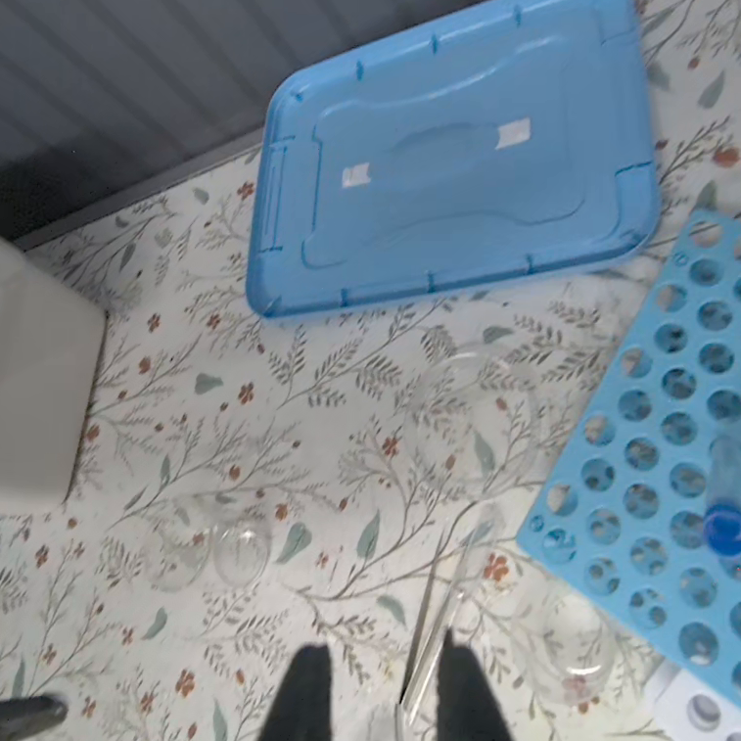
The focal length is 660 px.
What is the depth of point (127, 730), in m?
0.478
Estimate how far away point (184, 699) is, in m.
0.468
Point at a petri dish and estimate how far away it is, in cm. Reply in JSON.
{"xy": [476, 395], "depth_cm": 45.2}
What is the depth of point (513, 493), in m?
0.418
